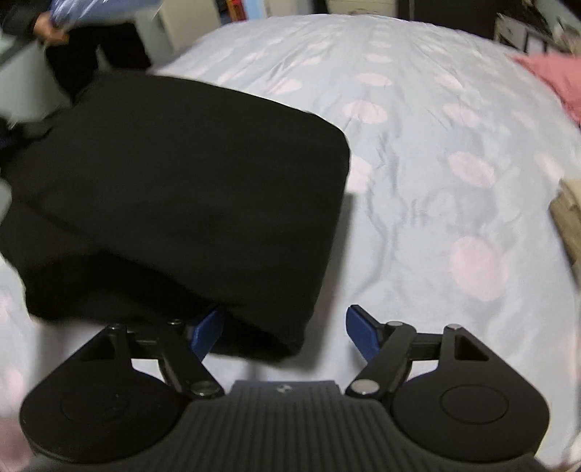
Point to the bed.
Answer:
(418, 152)

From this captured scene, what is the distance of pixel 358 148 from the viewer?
28.5 cm

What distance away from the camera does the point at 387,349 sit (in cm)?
7.7

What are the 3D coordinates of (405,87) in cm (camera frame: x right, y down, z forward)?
(18.6, -25.6, 36.2)

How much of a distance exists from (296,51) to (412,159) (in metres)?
0.45

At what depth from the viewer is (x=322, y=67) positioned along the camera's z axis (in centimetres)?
43.2

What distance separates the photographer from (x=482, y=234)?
20.6 cm

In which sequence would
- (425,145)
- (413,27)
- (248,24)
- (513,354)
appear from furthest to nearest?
(248,24), (413,27), (425,145), (513,354)

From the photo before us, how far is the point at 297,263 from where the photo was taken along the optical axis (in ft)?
0.47

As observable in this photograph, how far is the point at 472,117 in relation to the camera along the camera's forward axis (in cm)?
30.4

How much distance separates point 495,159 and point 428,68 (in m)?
0.29

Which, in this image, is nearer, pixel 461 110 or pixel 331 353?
pixel 331 353

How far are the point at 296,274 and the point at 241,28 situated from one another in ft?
3.75

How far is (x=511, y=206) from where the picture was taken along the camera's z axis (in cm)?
21.6

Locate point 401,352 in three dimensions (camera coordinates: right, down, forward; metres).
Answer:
(0.034, 0.032, 0.074)

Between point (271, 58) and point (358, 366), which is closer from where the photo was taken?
point (358, 366)

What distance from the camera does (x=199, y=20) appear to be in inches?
50.70

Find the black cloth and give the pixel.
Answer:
(181, 203)

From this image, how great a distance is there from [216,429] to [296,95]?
16.72 inches
